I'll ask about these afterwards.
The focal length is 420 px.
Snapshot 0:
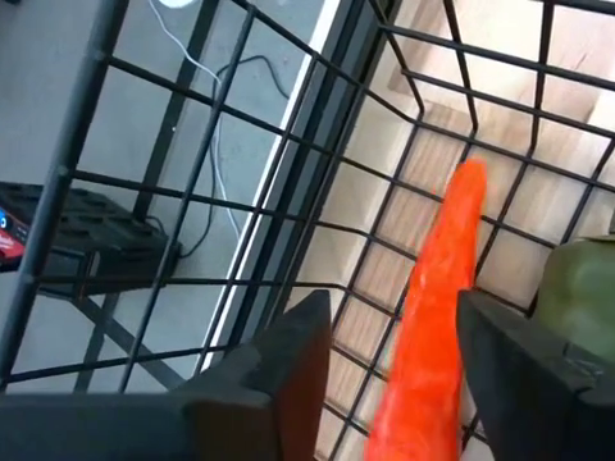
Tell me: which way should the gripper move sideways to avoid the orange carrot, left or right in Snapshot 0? Left
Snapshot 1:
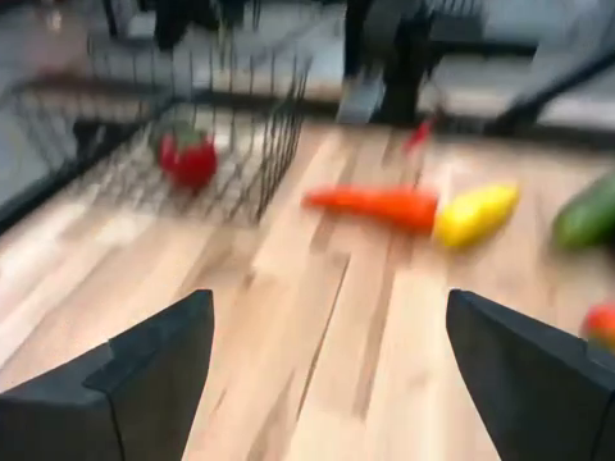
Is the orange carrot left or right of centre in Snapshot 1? Right
